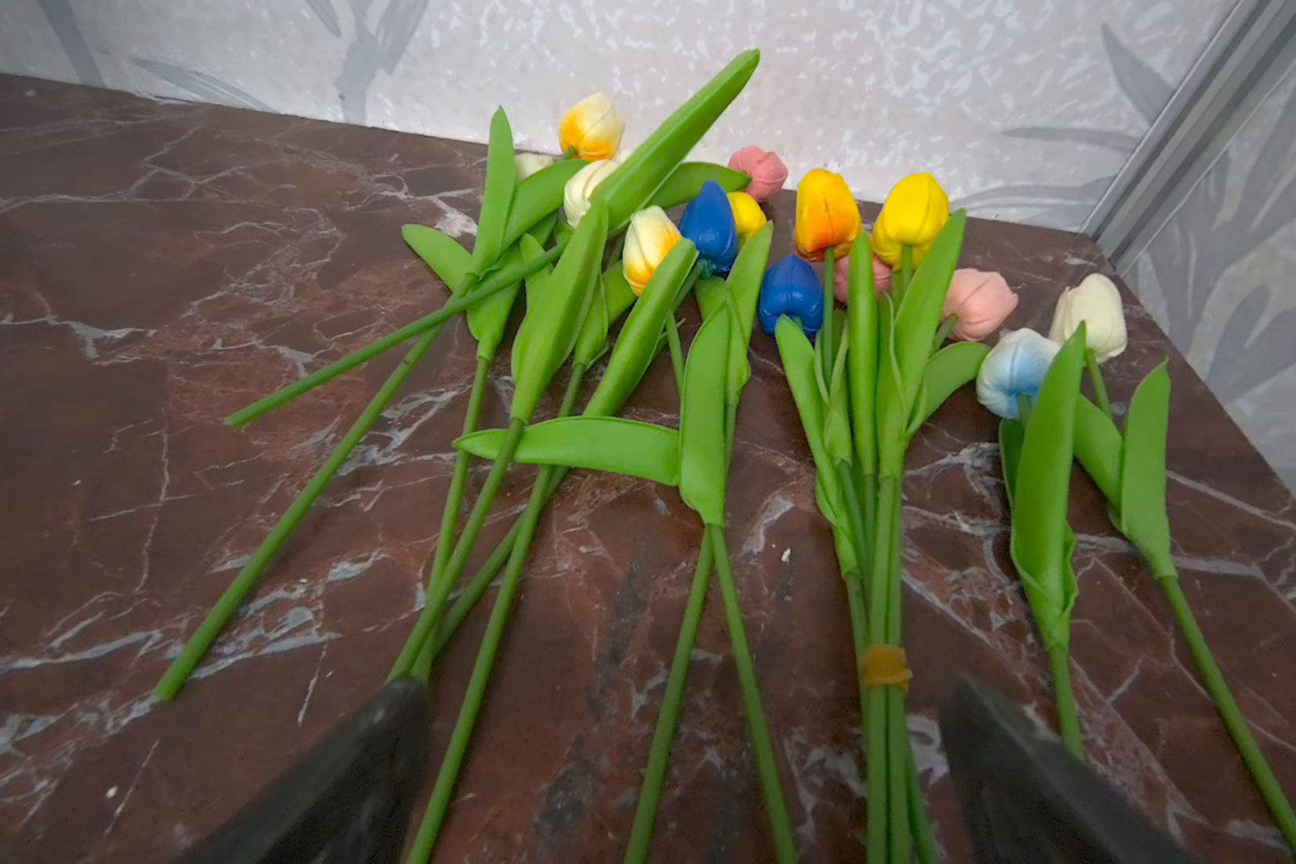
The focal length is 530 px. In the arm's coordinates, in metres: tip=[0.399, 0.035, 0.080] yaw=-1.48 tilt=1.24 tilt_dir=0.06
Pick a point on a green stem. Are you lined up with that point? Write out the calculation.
Green stem: at (194, 651)
Where the gripper would land if it went straight down: (650, 787)
Gap right in the picture: about -0.136 m
Gap up in the picture: about 0.029 m
Picture right, in the arm's axes = (cos(yaw), sin(yaw)) = (cos(-1.48), sin(-1.48)) = (0.091, -0.996)
Picture up, in the arm's axes = (-sin(yaw), cos(yaw)) = (0.996, 0.091)
Move = gap right * picture right + gap up * picture up = -0.136 * (0.091, -0.996) + 0.029 * (0.996, 0.091) = (0.017, 0.138) m
Target = tip + move = (0.399, 0.035) + (0.017, 0.138) = (0.416, 0.173) m
Distance to move = sqrt(0.017^2 + 0.138^2) = 0.139 m
Lined up (within 0.02 m)? 0.139 >= 0.02, so no
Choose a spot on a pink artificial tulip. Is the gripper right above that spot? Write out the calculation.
Pink artificial tulip: at (982, 301)
Where the gripper would land if it went straight down: (650, 787)
Gap right in the picture: about 0.164 m
Gap up in the picture: about 0.193 m
Picture right, in the arm's axes = (cos(yaw), sin(yaw)) = (cos(-1.48), sin(-1.48)) = (0.091, -0.996)
Picture up, in the arm's axes = (-sin(yaw), cos(yaw)) = (0.996, 0.091)
Move = gap right * picture right + gap up * picture up = 0.164 * (0.091, -0.996) + 0.193 * (0.996, 0.091) = (0.207, -0.146) m
Target = tip + move = (0.399, 0.035) + (0.207, -0.146) = (0.606, -0.111) m
Distance to move = sqrt(0.207^2 + (-0.146)^2) = 0.253 m
Lined up (within 0.02 m)? 0.253 >= 0.02, so no
